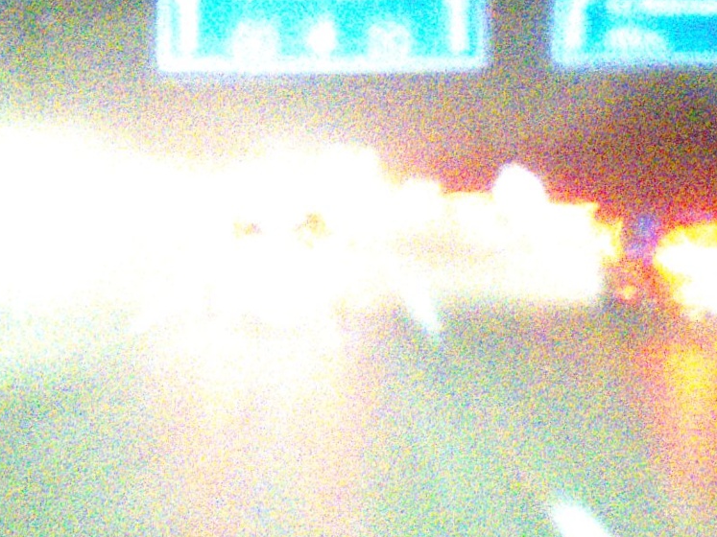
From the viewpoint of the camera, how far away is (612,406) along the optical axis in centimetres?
1211

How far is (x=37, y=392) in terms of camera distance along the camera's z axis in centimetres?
1221

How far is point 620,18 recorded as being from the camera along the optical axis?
143 ft

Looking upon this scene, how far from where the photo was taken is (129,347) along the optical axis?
53.3 ft

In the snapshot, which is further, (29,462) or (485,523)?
(29,462)

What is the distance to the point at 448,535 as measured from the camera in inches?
287

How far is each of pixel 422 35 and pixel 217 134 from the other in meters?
6.41

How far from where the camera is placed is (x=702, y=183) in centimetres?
4395

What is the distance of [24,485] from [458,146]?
36.1 m

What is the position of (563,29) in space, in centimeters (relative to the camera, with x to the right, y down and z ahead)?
(580, -645, 4357)

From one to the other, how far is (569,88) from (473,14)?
11.1 ft

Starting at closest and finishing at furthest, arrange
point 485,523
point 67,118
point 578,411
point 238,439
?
point 485,523, point 238,439, point 578,411, point 67,118

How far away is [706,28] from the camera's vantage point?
43.6 m

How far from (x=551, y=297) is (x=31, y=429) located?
114 ft

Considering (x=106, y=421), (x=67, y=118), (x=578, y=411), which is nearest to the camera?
(x=106, y=421)

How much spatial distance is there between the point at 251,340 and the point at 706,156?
98.3 ft

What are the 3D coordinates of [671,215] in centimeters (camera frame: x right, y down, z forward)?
(897, -146, 4430)

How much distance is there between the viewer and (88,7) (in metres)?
43.4

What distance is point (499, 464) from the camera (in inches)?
364

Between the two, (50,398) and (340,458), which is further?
(50,398)

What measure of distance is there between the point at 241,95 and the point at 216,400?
105 ft

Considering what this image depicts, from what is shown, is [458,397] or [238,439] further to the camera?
[458,397]

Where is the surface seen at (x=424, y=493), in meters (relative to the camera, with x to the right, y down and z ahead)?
(0.35, 1.15, 8.36)
